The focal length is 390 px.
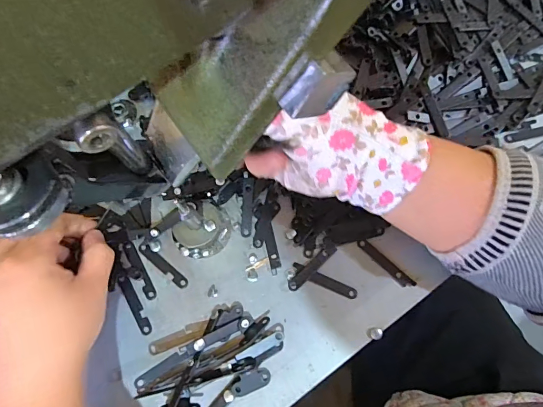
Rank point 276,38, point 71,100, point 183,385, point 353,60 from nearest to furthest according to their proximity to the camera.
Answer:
point 71,100
point 276,38
point 183,385
point 353,60

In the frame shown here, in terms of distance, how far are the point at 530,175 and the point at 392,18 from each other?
197 mm

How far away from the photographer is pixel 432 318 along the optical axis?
0.440 m

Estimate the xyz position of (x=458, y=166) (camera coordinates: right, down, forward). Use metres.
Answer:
(0.120, -0.024, 0.253)

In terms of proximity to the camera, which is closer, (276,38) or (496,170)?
(276,38)

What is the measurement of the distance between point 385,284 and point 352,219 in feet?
0.188

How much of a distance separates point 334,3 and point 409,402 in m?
0.408

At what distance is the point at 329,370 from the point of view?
29.2 centimetres

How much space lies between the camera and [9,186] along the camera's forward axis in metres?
0.117

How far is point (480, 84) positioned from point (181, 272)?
30.4 centimetres

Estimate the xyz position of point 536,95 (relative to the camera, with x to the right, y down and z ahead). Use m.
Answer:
(0.228, -0.093, 0.337)

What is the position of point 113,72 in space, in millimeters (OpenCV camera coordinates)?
(-35, -29, 87)

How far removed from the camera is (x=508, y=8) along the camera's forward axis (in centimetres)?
36.7

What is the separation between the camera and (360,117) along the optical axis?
0.770ft

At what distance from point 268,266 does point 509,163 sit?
18.3cm

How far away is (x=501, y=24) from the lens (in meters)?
0.360

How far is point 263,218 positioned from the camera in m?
0.325

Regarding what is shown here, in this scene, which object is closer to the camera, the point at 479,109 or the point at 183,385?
the point at 183,385

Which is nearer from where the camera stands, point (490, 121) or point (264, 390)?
point (264, 390)

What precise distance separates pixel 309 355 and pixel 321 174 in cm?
14.1

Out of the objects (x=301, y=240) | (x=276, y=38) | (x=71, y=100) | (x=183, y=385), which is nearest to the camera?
(x=71, y=100)

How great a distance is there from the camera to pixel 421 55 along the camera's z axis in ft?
1.159

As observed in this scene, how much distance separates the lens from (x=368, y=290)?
12.12 inches
